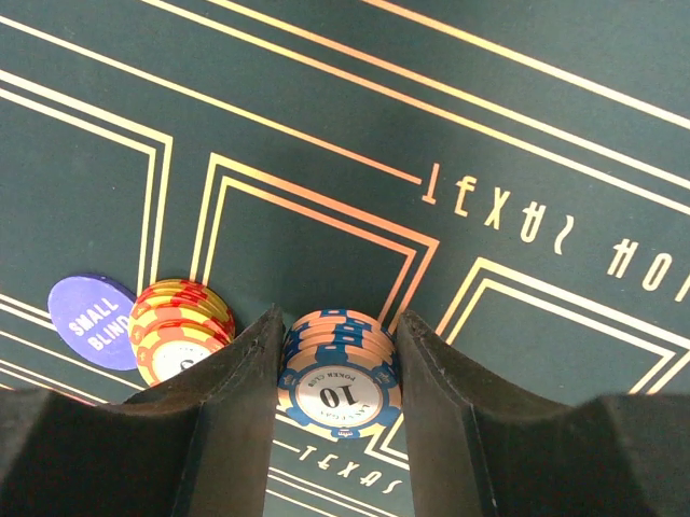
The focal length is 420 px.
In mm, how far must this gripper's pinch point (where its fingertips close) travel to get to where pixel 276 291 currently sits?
26

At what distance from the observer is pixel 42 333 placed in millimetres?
191

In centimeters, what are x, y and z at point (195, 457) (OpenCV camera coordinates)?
(-2.2, 2.8, 6.0)

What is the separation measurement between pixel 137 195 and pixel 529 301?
5.46 inches

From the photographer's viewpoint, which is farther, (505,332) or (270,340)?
(505,332)

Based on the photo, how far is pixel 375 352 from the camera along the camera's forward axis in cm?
12.8

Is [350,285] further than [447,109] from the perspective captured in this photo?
Yes

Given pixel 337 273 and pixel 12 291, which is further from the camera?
pixel 12 291

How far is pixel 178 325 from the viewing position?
0.150 m

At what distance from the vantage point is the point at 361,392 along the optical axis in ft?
0.433

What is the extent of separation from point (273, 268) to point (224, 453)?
83mm

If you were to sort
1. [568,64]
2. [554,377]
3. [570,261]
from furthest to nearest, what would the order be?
[554,377], [570,261], [568,64]

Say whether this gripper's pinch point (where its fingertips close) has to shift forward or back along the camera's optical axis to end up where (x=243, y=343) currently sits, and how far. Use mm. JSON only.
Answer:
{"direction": "back", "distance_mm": 41}

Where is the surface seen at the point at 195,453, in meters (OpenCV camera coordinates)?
(-0.022, 0.028, 0.060)

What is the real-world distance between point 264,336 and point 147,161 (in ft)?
0.244

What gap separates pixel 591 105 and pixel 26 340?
244 millimetres

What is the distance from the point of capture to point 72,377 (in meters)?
0.203

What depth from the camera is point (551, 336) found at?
0.470 feet

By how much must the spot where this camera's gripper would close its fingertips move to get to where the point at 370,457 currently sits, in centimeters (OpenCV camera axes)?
(1.3, 6.8, 4.0)

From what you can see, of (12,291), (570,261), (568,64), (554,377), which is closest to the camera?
(568,64)

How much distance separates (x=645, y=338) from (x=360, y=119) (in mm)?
116

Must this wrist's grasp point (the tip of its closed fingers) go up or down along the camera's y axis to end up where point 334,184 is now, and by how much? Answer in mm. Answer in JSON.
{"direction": "up", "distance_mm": 44}

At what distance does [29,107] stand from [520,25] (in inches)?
6.02

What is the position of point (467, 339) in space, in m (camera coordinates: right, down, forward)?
(0.043, 0.027, 0.150)

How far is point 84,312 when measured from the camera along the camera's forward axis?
174mm

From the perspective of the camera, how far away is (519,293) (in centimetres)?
13.8

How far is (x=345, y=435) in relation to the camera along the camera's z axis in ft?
0.472
